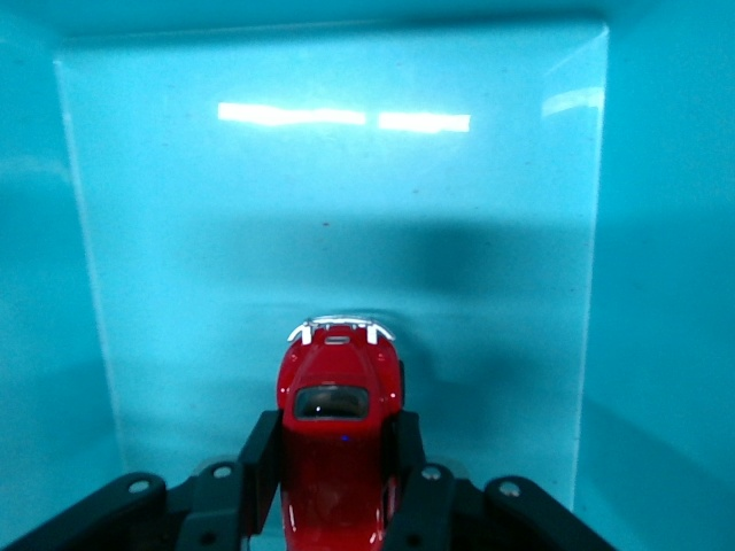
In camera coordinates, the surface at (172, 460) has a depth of 0.214 m.
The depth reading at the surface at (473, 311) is 0.190 m.
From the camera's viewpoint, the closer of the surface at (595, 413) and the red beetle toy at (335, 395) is the red beetle toy at (335, 395).
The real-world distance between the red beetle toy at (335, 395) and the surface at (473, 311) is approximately 0.078 m.
